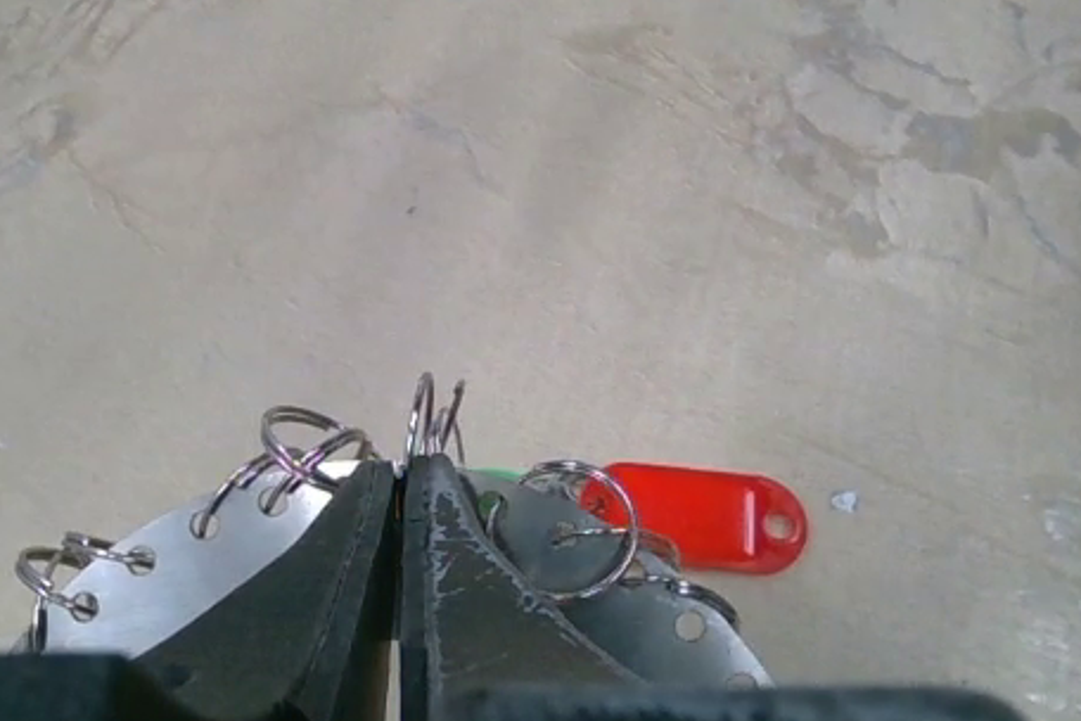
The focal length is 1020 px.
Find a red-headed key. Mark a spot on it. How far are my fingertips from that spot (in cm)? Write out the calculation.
Where the fingertips would meet: at (404, 484), depth ≈ 14.8 cm
Red-headed key: at (695, 518), depth ≈ 21.9 cm
Ahead = object depth - fingertip depth = 21.9 - 14.8 = 7.1 cm
Right of the fingertips ≈ 5.9 cm
Down from the fingertips ≈ 2.0 cm
Distance = √(ahead² + right² + down²) = √(7.1² + 5.9² + 2.0²) = 9.4 cm
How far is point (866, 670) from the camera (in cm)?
20.1
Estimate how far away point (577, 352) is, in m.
0.256
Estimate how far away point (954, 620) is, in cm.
20.6
